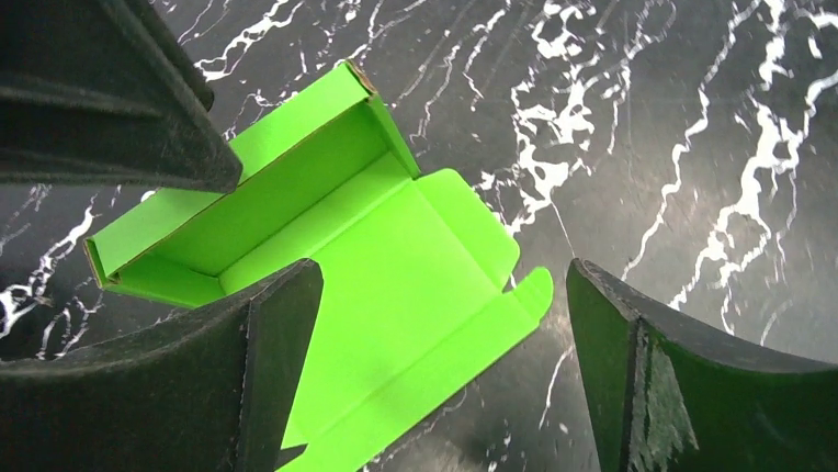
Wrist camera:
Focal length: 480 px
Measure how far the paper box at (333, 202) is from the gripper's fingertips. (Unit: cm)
13.2 centimeters
